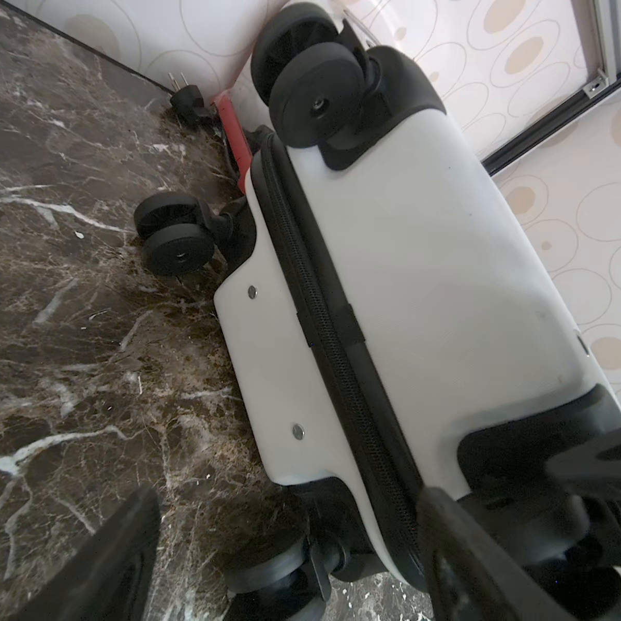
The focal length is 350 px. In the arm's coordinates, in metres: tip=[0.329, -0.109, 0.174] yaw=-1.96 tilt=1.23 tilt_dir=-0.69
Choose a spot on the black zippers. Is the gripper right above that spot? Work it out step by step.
Black zippers: at (331, 333)
Where the gripper would land: (99, 549)
Offset right in the picture ≈ 0.070 m
Offset up in the picture ≈ 0.103 m
Picture right, in the arm's axes = (cos(yaw), sin(yaw)) = (cos(-1.96), sin(-1.96)) = (-0.379, -0.925)
Picture up, in the arm's axes = (-sin(yaw), cos(yaw)) = (0.925, -0.379)
Move = offset right × picture right + offset up × picture up = 0.070 × (-0.379, -0.925) + 0.103 × (0.925, -0.379) = (0.069, -0.104) m
Target = tip + move = (0.329, -0.109) + (0.069, -0.104) = (0.398, -0.213) m
Distance to move = √(0.069² + (-0.104)²) = 0.125 m
Lined up (within 0.02 m)? 0.125 ≥ 0.02, so no
